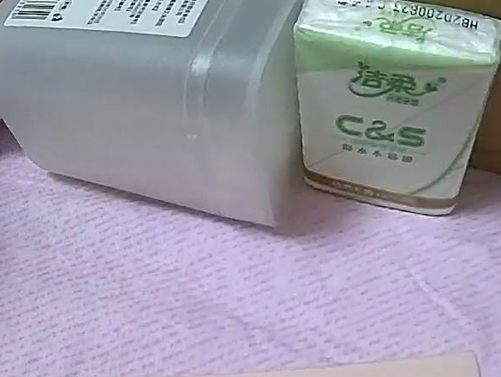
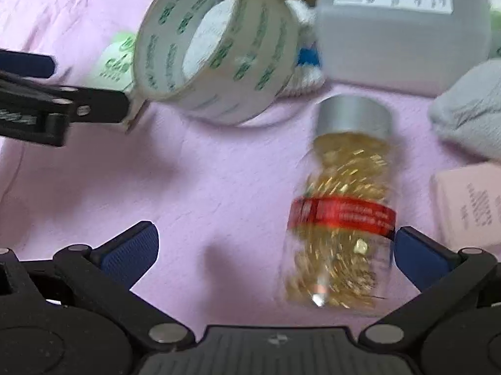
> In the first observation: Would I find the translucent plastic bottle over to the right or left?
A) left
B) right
A) left
